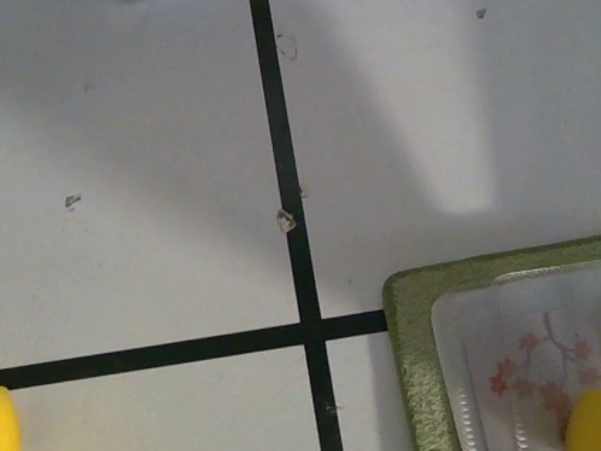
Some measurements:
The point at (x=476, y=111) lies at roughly 0.111 meters from the camera.
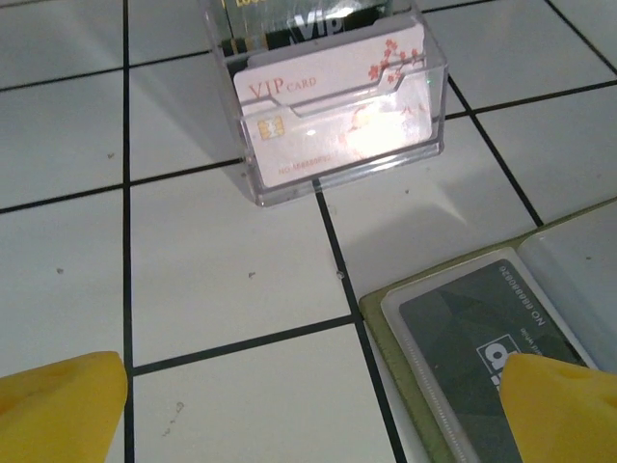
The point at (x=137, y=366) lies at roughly 0.160 meters from the camera.
